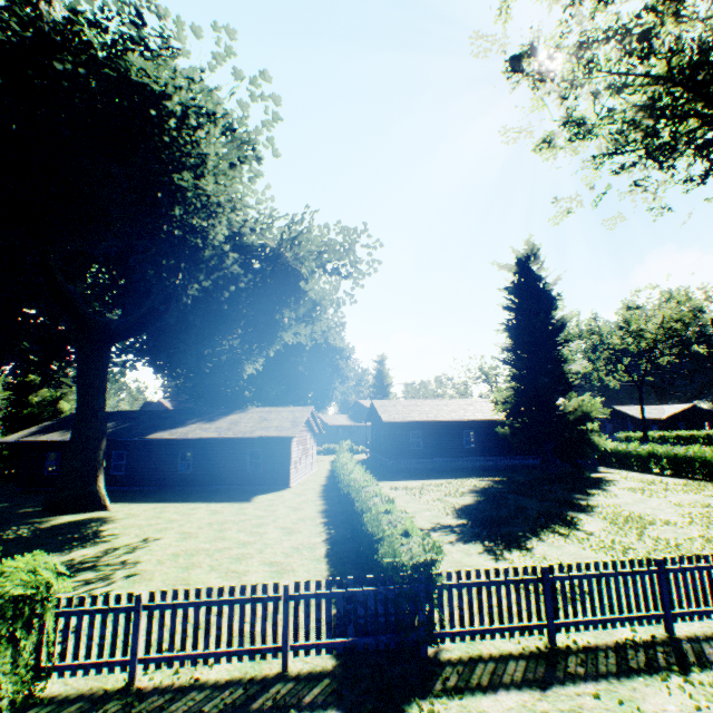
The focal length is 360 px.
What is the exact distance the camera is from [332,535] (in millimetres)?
13875

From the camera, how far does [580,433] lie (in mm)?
26859

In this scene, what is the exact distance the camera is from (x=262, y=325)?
23625 millimetres

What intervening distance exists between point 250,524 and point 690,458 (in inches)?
1203

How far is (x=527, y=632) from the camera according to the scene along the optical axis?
6859 mm

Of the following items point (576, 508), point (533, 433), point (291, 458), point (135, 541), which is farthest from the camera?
point (533, 433)

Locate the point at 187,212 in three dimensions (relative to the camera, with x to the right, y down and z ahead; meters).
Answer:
(-7.18, -6.13, 15.16)

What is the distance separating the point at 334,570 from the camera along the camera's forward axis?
1046 centimetres

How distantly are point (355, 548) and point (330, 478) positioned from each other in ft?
55.6

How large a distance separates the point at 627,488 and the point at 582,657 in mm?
19831

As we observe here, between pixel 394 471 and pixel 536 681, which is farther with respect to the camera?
pixel 394 471

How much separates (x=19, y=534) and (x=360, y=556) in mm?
14696

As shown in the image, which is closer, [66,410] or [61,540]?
[61,540]

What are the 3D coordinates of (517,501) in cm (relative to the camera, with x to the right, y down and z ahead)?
(860, 777, 1905)

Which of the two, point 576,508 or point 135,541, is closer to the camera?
point 135,541

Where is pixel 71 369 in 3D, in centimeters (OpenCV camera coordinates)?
(-2006, 90, 2512)

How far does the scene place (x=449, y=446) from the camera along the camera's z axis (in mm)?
32594

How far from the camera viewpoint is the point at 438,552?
6965 mm

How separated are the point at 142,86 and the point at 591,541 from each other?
23.3 m

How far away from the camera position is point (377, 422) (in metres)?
37.8

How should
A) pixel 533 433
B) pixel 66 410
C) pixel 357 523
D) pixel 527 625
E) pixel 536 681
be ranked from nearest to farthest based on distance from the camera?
1. pixel 536 681
2. pixel 527 625
3. pixel 357 523
4. pixel 533 433
5. pixel 66 410

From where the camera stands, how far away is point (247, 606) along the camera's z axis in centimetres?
848

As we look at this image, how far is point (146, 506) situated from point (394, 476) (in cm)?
1771
